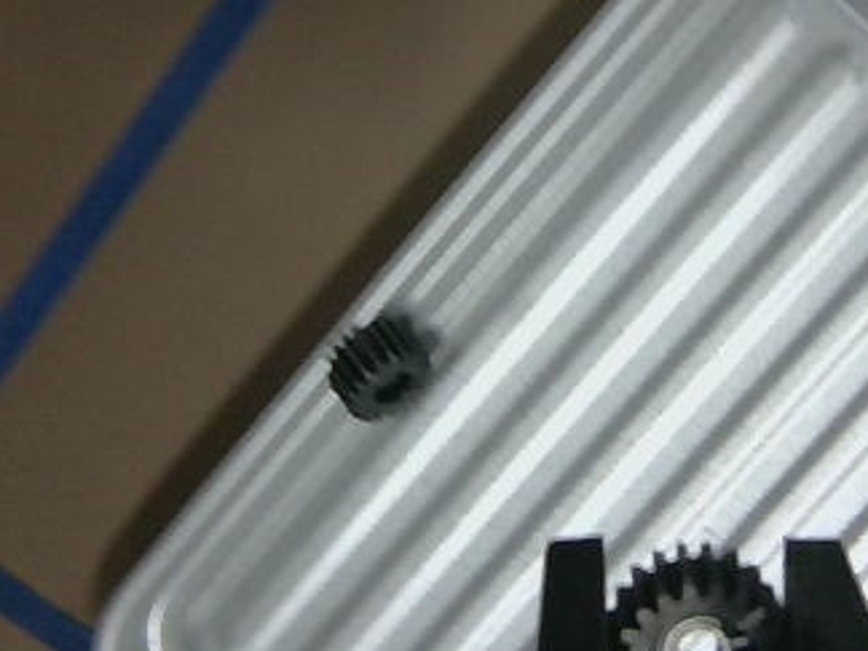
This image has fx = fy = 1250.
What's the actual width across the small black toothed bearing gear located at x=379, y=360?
2.1 centimeters

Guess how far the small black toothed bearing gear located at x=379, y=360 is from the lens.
27.3 centimeters

